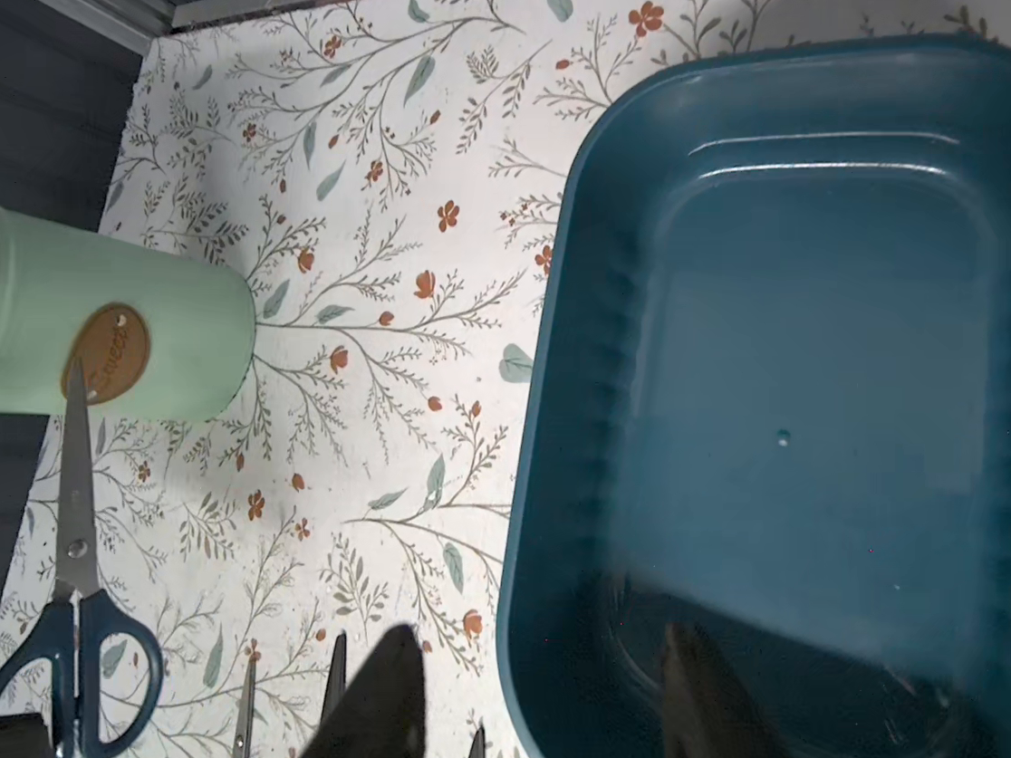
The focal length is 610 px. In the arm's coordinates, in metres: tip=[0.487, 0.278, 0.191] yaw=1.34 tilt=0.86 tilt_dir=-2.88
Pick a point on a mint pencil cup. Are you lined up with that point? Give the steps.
Mint pencil cup: pixel (82, 322)
Where the gripper would land if lowered vertically: (762, 559)
Error right in the picture ≈ -0.326 m
Error up in the picture ≈ 0.103 m
Picture right, in the arm's axes = (cos(yaw), sin(yaw)) = (cos(1.34), sin(1.34)) = (0.229, 0.973)
Picture up, in the arm's axes = (-sin(yaw), cos(yaw)) = (-0.973, 0.229)
Move = error right × picture right + error up × picture up = -0.326 × (0.229, 0.973) + 0.103 × (-0.973, 0.229) = (-0.175, -0.294) m
Target = tip + move = (0.487, 0.278) + (-0.175, -0.294) = (0.312, -0.016) m
Distance to move = √((-0.175)² + (-0.294)²) = 0.342 m
Lined up (within 0.02 m)? 0.342 ≥ 0.02, so no
